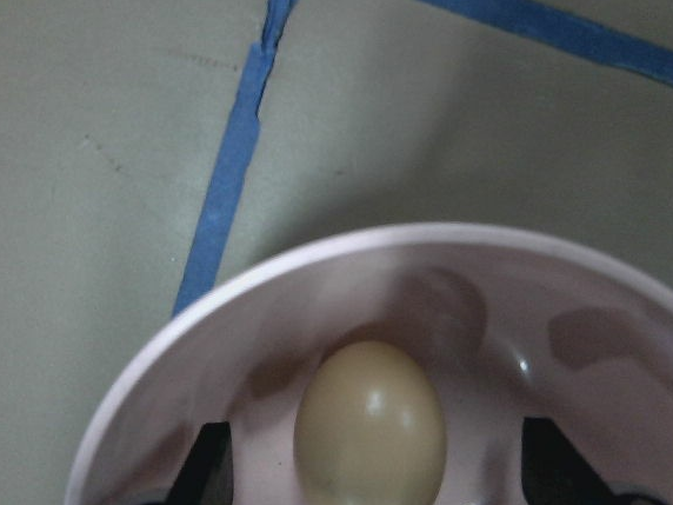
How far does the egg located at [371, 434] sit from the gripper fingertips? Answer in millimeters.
21 mm

